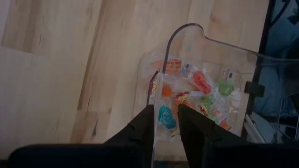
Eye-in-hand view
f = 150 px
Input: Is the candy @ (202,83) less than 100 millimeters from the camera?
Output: no
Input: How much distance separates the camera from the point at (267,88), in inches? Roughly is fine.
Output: about 14 inches
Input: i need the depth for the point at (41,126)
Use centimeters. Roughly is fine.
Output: about 19 centimeters
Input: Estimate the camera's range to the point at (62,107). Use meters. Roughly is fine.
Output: about 0.20 meters
